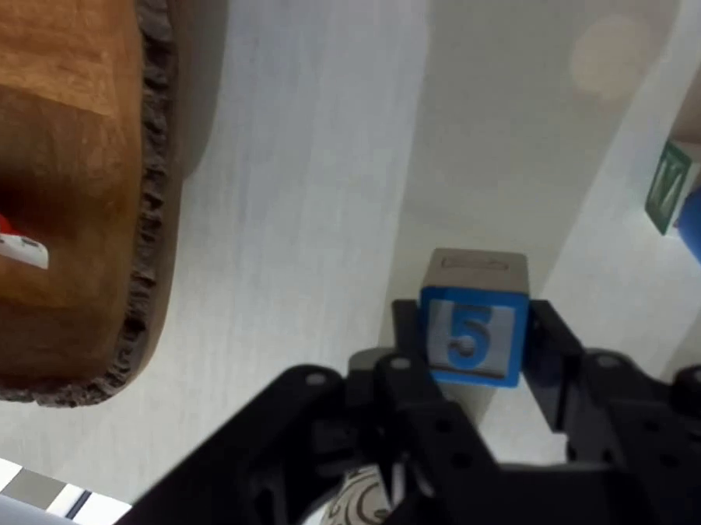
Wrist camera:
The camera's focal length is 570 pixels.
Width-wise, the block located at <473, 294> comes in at 0.028 m.
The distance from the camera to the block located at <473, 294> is 0.153 m.
